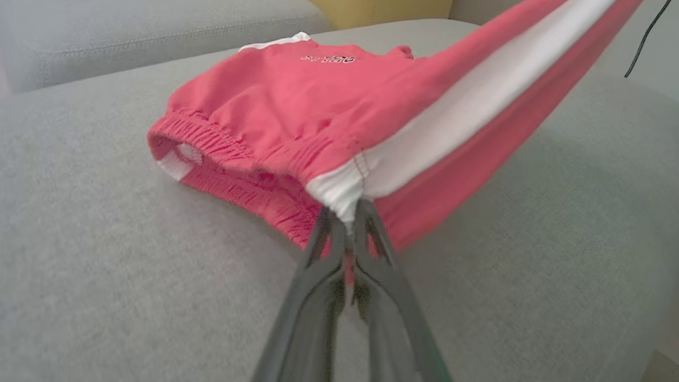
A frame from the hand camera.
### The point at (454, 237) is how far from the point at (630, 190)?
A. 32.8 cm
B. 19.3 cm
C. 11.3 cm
B

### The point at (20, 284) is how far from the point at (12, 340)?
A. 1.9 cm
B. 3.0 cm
B

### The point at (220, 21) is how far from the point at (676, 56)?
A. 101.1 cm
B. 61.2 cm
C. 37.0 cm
A

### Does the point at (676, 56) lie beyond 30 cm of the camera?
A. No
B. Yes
B

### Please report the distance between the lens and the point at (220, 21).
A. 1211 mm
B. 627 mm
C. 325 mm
B

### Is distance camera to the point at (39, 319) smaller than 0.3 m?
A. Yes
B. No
A

